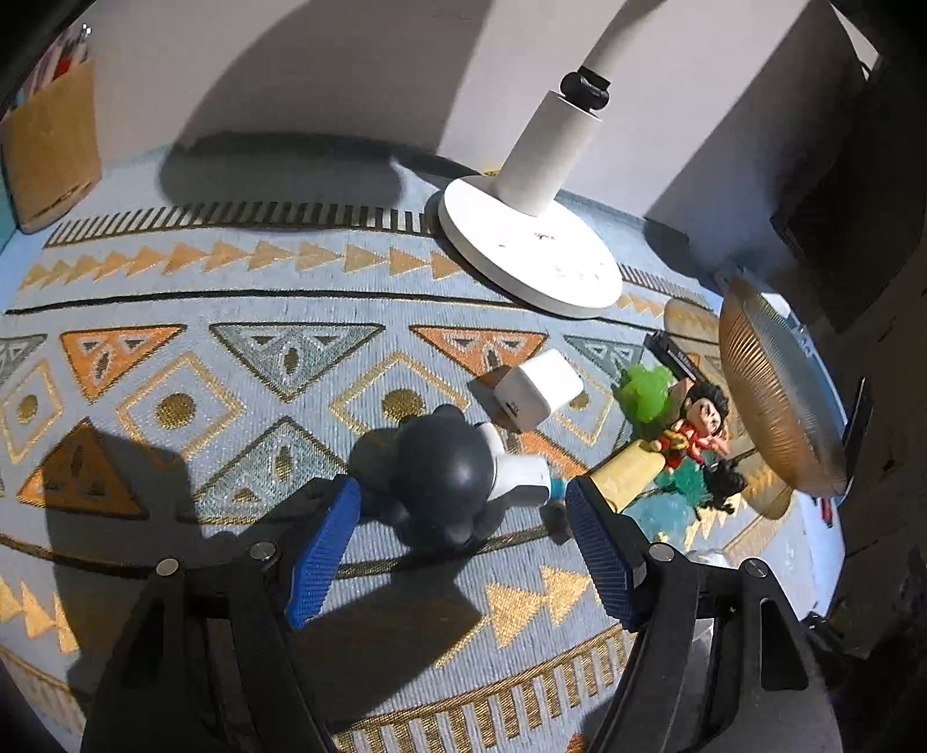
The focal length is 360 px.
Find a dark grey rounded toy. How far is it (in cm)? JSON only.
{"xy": [440, 470], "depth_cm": 10.6}
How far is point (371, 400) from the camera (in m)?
0.147
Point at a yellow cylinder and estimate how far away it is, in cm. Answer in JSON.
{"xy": [626, 472], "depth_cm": 16.1}
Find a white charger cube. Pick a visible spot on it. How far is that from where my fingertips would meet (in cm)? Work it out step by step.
Where the fingertips would meet: at (459, 480), depth ≈ 13.1 cm
White charger cube: at (536, 391), depth ≈ 14.9 cm
Ahead = object depth - fingertip depth = 14.9 - 13.1 = 1.8 cm
Right of the fingertips ≈ 3.3 cm
Down from the fingertips ≈ -3.3 cm
Total distance = √(ahead² + right² + down²) = √(1.8² + 3.3² + (-3.3)²) = 5.0 cm
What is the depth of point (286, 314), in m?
0.152
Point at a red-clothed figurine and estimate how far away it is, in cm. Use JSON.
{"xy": [692, 432], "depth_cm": 17.2}
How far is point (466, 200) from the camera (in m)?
0.232
